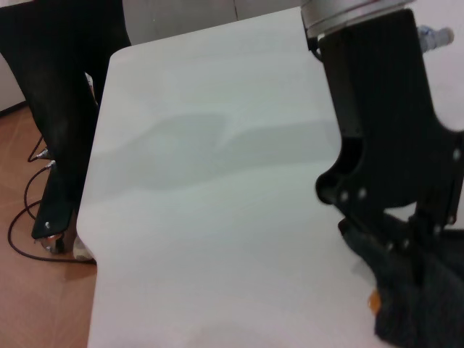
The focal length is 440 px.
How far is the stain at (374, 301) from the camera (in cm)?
27.1
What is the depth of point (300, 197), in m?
0.356
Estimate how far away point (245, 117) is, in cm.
46.2
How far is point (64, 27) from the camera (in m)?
1.161
